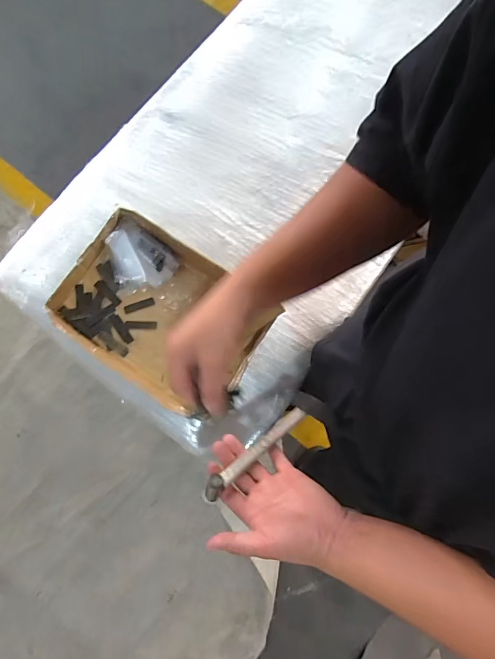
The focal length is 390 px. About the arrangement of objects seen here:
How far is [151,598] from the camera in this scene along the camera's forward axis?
4.145 feet

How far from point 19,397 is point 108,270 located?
0.902 meters

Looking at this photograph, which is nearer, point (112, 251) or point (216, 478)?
point (216, 478)

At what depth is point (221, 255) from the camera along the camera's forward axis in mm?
739

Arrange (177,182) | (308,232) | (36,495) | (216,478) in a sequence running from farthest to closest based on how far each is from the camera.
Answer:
(36,495) → (177,182) → (216,478) → (308,232)

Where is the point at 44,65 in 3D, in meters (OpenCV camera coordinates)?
(-0.915, -1.174, 1.567)

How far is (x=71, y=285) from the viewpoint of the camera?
68.3 cm

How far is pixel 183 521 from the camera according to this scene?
1319mm

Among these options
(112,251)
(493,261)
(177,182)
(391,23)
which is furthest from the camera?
(391,23)

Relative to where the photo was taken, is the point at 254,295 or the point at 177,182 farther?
the point at 177,182

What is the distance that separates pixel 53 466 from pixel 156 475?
353 mm

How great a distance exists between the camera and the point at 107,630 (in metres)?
1.214

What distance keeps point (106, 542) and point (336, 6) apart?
1.613 m

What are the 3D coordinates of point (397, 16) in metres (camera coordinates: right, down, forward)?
(0.298, -0.674, 0.902)

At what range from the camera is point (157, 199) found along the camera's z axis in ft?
2.441

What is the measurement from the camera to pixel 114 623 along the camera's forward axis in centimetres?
122.6

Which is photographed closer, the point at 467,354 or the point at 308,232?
the point at 467,354

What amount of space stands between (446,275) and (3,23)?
6.606 ft

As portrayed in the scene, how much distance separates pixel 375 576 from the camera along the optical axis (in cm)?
40.4

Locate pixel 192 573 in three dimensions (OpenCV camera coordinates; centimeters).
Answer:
(-20.8, 80.9, 130.5)

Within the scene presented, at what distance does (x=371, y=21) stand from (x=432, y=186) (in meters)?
0.789

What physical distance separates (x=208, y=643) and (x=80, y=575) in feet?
1.545

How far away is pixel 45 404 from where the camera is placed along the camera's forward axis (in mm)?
1303
